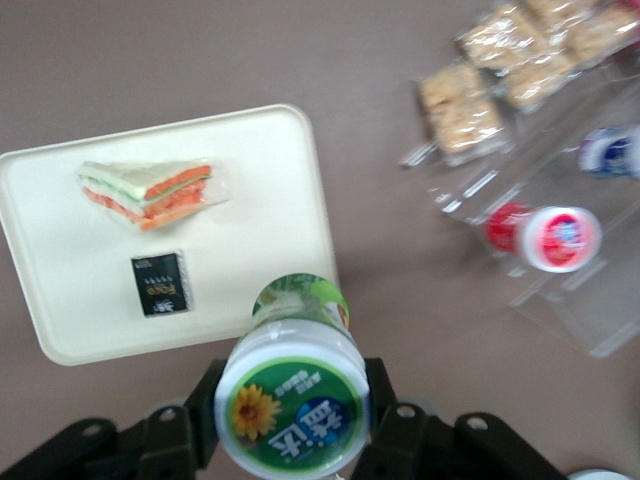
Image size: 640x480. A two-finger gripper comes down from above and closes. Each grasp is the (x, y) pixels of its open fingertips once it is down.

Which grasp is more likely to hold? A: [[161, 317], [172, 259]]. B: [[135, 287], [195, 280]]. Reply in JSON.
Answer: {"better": "B", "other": "finger_hits_object"}

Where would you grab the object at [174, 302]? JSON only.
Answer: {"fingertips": [[130, 288], [199, 273]]}

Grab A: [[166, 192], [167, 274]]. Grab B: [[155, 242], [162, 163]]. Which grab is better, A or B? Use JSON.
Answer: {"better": "B", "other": "slips"}

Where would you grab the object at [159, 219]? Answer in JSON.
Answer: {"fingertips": [[134, 159], [149, 243]]}

